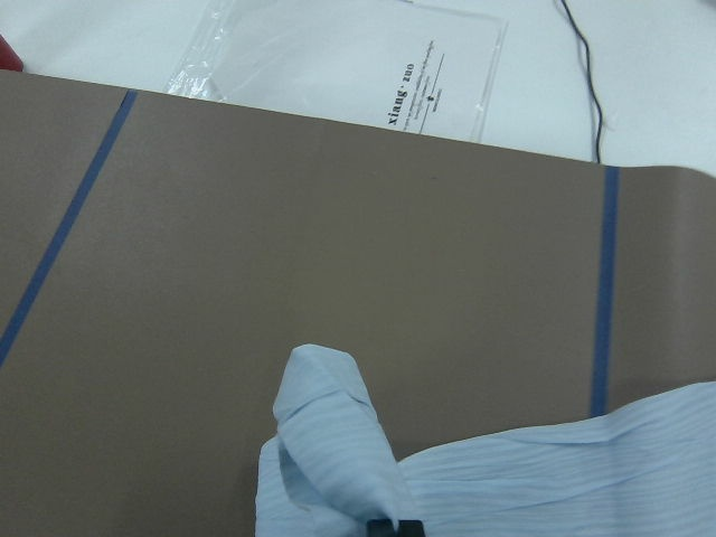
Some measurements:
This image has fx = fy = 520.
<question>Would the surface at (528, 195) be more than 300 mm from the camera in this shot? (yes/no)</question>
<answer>yes</answer>
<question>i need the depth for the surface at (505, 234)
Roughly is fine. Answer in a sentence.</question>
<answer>The camera is separated from the surface at (505, 234) by 383 mm.</answer>
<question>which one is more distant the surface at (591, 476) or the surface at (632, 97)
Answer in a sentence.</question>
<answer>Of the surface at (591, 476) and the surface at (632, 97), the one sitting further away is the surface at (632, 97).</answer>
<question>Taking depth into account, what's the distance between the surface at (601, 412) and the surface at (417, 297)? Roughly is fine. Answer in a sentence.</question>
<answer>Measured point to point, the surface at (601, 412) and the surface at (417, 297) are 138 mm apart.</answer>
